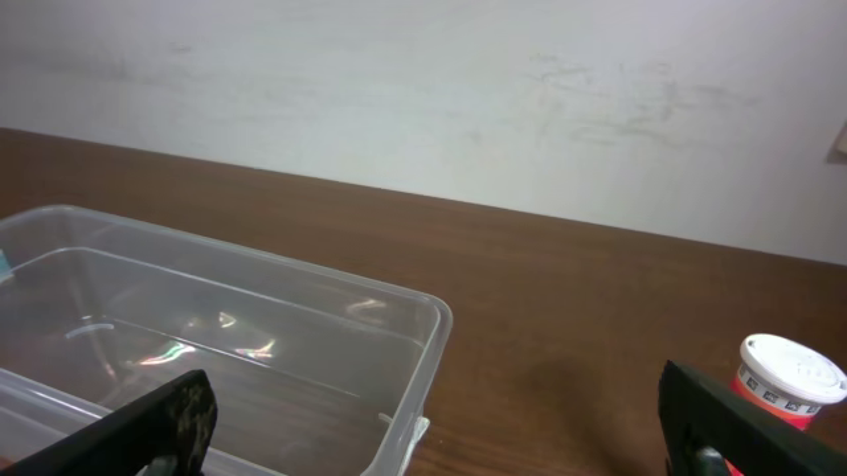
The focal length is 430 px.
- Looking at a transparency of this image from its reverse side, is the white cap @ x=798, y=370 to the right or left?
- Left
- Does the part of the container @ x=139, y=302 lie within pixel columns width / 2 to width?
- No
